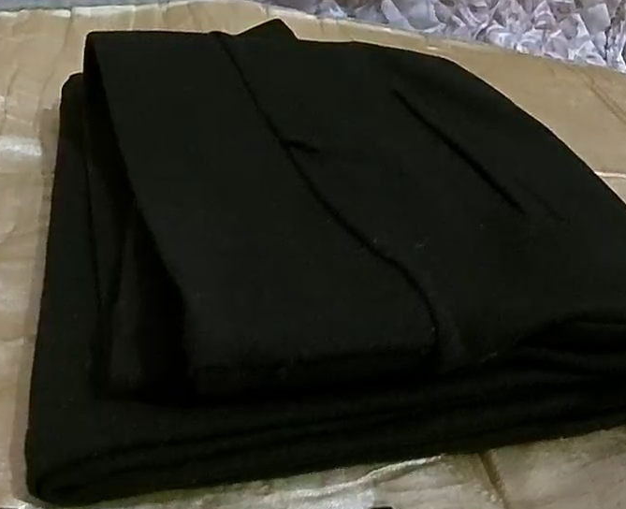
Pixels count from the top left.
pixel column 77, row 142 camera distance - 19.5 cm.
nearest to cam (pixel column 293, row 40|pixel column 463, row 148) - Pixel column 463, row 148.
nearest to cam (pixel column 346, row 244|pixel column 229, row 284) - Pixel column 229, row 284.
lens-to-pixel column 439, row 476 distance - 12.8 cm.
camera depth of pixel column 5, row 277 - 15.9 cm.
straight-line distance pixel column 5, row 277 to pixel column 346, row 244 - 10.5 cm.
